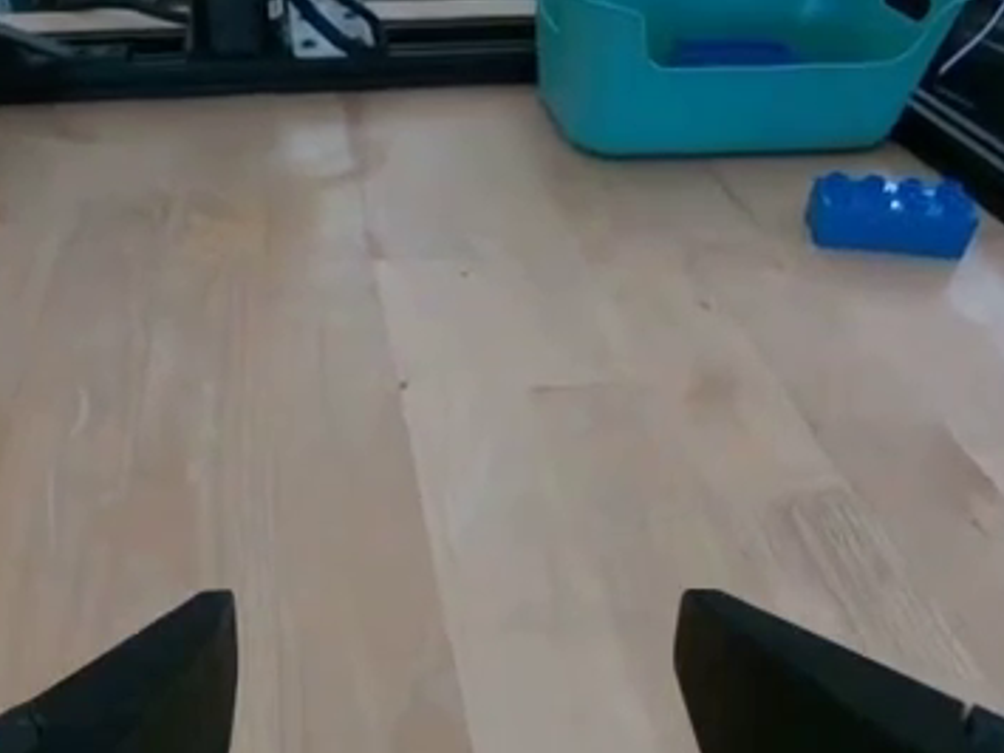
Input: Can I get the width of the blue block near <869, 213>?
Output: 1.2in
